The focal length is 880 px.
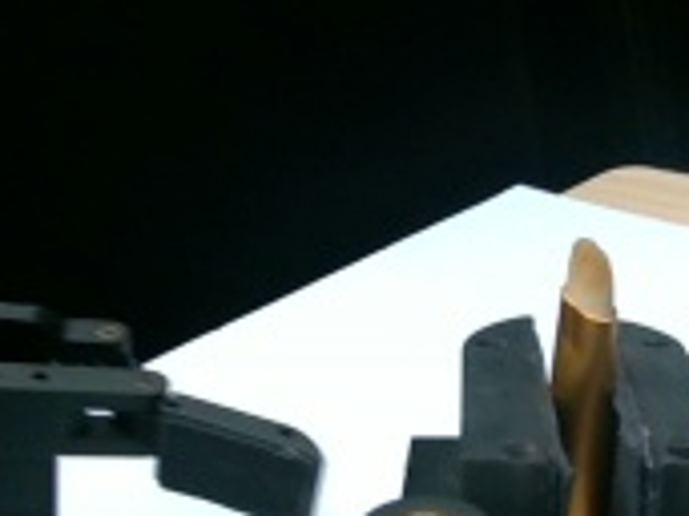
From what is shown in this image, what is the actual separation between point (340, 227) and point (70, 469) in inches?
38.08

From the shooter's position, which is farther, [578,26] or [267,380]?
[578,26]

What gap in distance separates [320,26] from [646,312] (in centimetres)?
98.8

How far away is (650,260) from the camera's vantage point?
48.3 centimetres

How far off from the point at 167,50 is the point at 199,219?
8.85 inches

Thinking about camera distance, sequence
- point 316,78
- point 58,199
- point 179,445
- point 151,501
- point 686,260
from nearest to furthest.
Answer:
point 179,445
point 151,501
point 686,260
point 58,199
point 316,78

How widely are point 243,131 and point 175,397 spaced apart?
3.610 ft

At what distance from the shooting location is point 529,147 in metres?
1.626

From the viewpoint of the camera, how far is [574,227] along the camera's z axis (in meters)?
0.552

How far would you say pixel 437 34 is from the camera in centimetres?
146.1

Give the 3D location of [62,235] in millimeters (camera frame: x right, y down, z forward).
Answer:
(-344, -24, 1170)

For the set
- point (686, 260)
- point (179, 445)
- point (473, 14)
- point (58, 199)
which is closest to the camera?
point (179, 445)

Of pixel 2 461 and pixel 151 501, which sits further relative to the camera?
pixel 151 501

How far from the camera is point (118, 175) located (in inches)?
47.14

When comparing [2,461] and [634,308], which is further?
[634,308]

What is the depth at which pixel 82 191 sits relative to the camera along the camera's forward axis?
1.174 metres

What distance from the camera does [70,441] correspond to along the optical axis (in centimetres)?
20.9

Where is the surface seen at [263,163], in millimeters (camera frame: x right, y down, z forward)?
(-109, -134, 1316)

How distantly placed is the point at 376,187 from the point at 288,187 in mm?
164

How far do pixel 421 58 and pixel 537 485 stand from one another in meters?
1.424

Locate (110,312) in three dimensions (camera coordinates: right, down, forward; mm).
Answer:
(-302, 75, 1222)

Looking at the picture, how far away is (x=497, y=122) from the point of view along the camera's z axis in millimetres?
1572

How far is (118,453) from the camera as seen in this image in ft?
0.694
